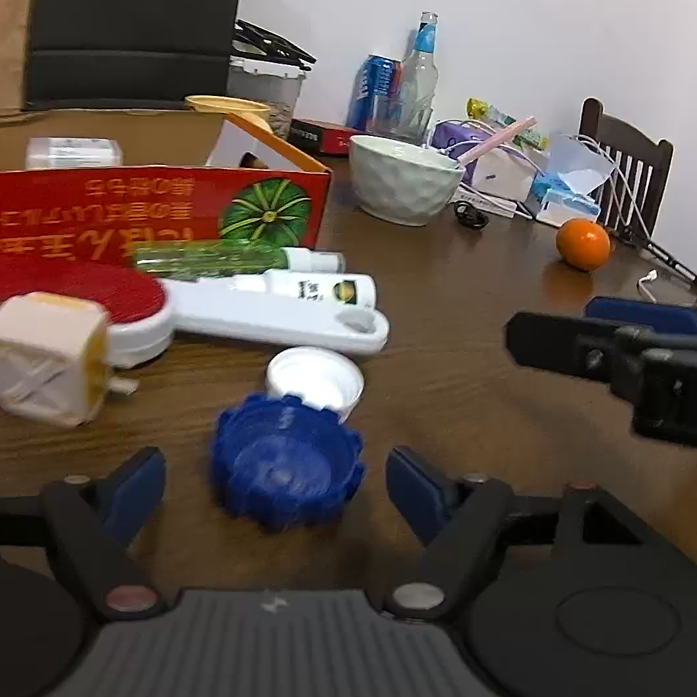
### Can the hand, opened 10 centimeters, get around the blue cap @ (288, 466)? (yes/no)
Yes.

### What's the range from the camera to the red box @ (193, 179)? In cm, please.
26.4 centimeters.

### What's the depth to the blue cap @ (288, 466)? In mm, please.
161 millimeters.

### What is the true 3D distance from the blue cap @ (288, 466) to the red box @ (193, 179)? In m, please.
0.174 meters.

